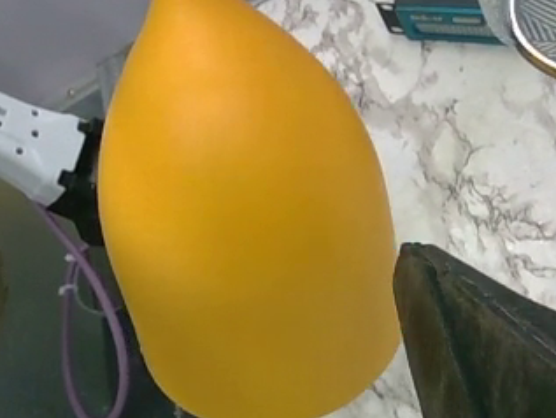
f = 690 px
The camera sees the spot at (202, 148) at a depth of 149mm.
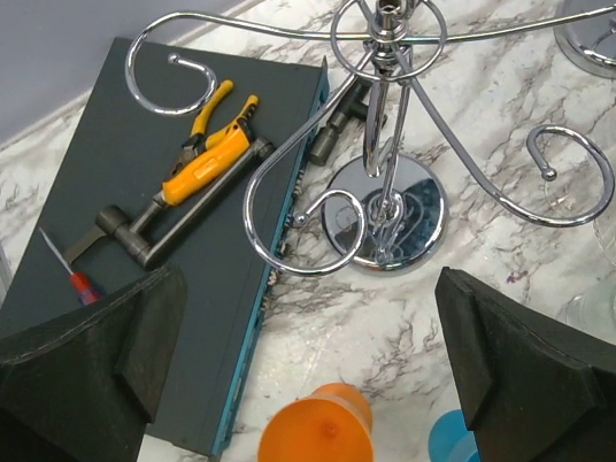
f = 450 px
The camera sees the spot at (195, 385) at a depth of 469mm.
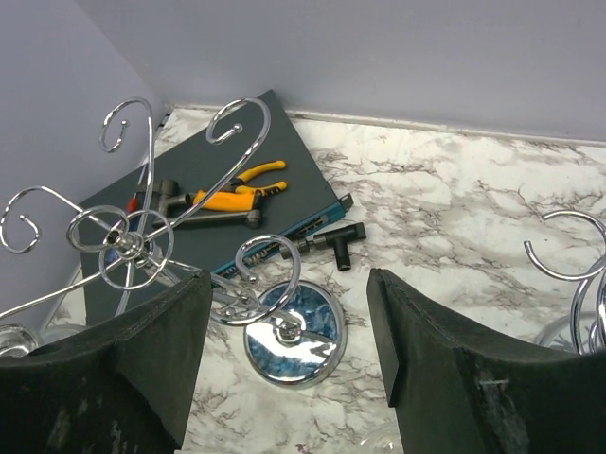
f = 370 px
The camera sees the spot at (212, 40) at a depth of 626mm.
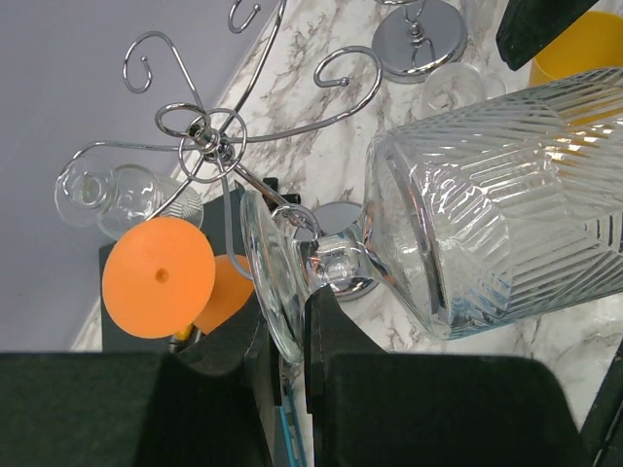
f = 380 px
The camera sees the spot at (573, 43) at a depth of 372mm.
